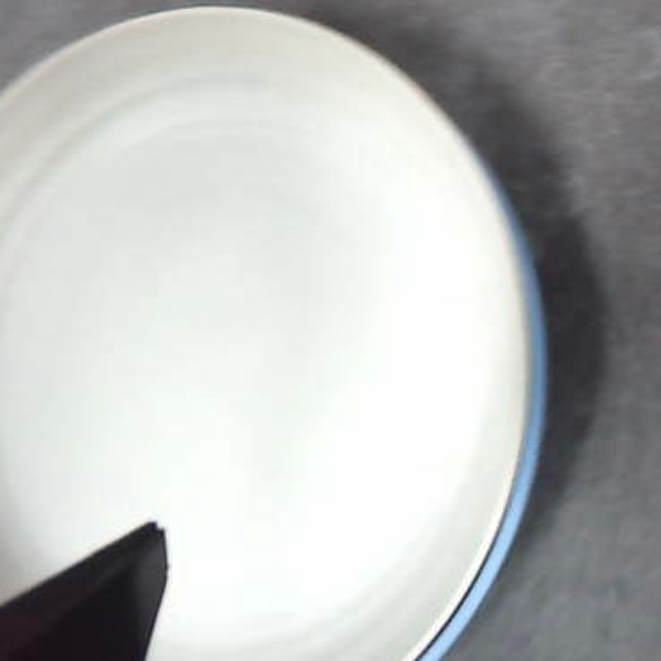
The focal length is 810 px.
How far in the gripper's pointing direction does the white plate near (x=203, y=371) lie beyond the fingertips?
Roughly 0.130 metres
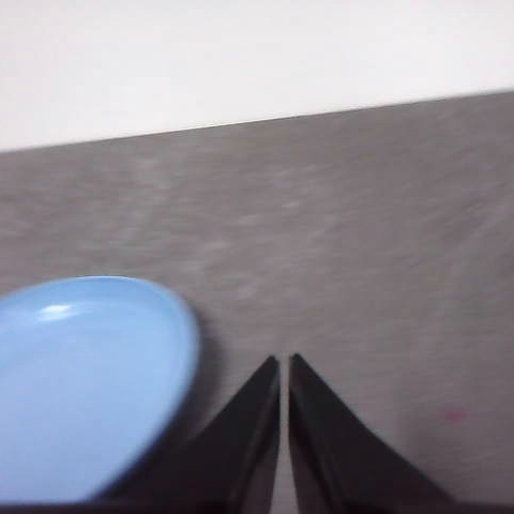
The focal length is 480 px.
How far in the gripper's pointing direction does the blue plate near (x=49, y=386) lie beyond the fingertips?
Roughly 0.145 metres
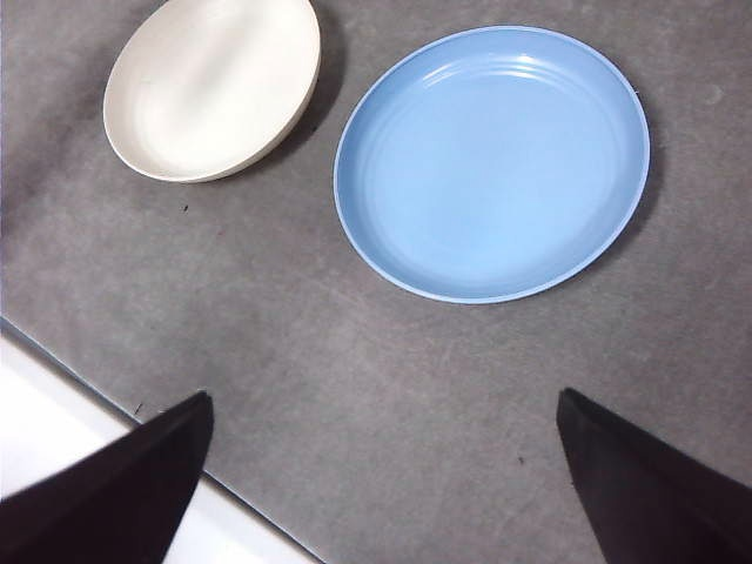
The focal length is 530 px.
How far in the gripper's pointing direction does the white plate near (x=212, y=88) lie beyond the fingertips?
Roughly 0.379 metres
